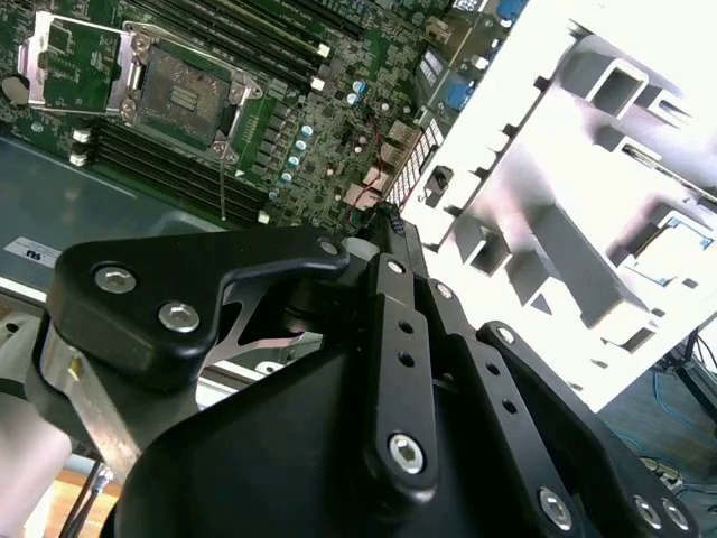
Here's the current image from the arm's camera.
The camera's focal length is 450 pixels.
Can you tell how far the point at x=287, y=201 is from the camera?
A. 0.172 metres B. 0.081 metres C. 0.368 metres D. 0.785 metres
C
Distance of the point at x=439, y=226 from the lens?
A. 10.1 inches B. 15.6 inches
B
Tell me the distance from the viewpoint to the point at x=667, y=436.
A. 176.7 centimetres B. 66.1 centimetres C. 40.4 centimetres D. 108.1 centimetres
A
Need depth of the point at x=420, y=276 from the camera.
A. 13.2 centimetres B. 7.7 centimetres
A
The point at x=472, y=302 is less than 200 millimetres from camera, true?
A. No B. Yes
A
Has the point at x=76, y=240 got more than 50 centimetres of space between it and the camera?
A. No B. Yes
A
